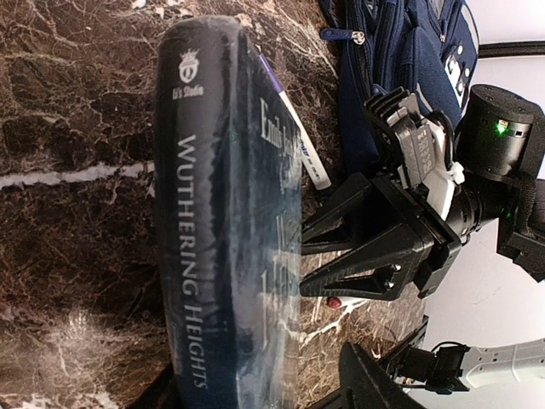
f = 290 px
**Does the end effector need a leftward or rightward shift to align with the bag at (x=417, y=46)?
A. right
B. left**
A.

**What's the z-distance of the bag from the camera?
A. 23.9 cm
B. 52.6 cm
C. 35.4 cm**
A.

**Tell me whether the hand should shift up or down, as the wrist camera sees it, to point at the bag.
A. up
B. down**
A.

